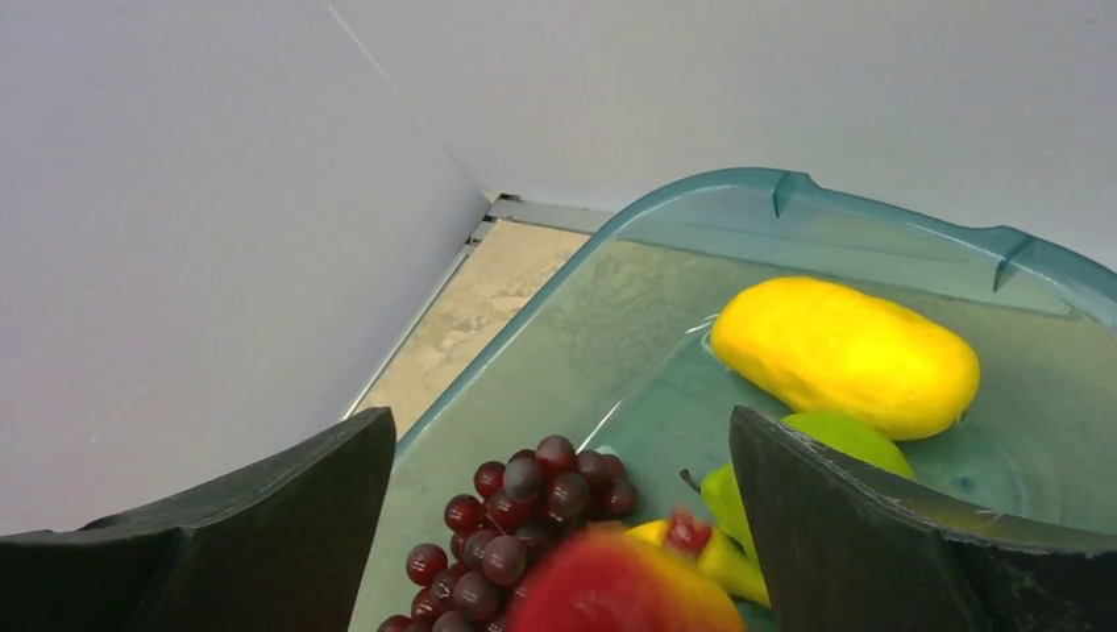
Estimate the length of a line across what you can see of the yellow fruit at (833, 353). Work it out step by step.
Real size ≈ 11.0 cm
Endpoints: (719, 315), (972, 399)
Apparent size = sqrt((972 - 719)^2 + (399 - 315)^2) = 267 px
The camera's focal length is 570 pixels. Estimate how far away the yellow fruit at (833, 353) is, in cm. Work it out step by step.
Depth = focal length * real size / apparent size = 570 * 11.0 / 267 = 23.5 cm
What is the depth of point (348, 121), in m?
0.485
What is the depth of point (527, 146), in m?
0.463
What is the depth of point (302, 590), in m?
0.096
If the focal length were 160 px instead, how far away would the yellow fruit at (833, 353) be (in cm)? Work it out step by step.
Depth = focal length * real size / apparent size = 160 * 11.0 / 267 = 6.6 cm
